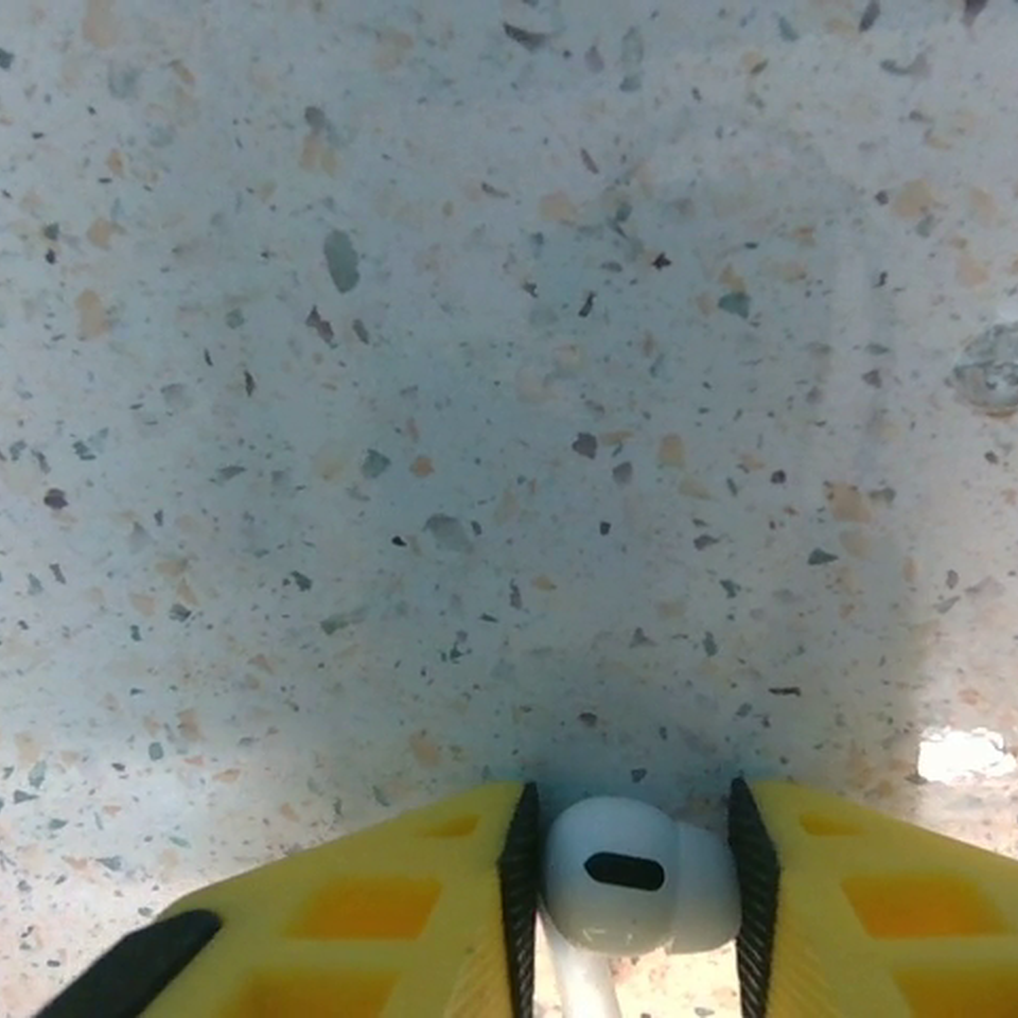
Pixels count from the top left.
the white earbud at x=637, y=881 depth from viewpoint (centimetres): 8
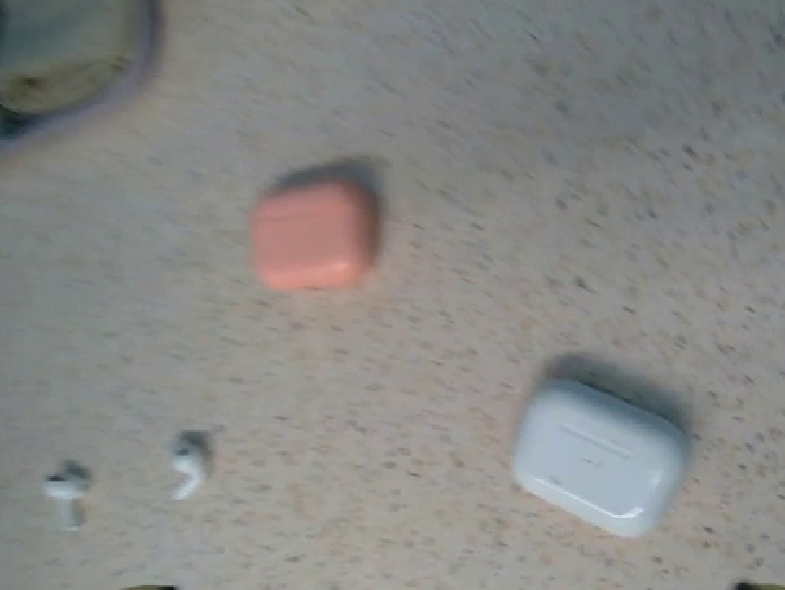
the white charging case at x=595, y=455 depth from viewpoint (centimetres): 22
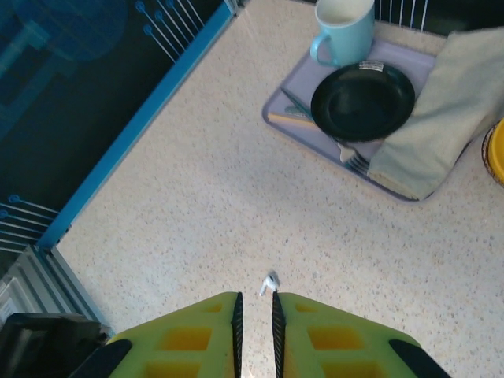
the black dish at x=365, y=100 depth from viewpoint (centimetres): 48
